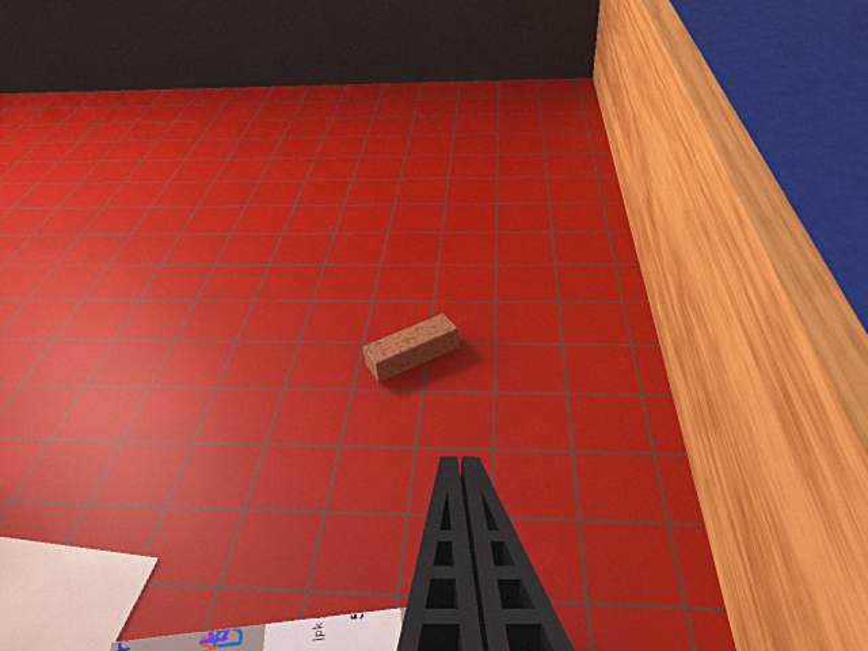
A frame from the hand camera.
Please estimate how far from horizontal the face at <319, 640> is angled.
0 deg

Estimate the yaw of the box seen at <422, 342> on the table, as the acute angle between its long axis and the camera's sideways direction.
30 deg

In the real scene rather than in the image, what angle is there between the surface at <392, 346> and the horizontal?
1 deg

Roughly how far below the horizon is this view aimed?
41 deg

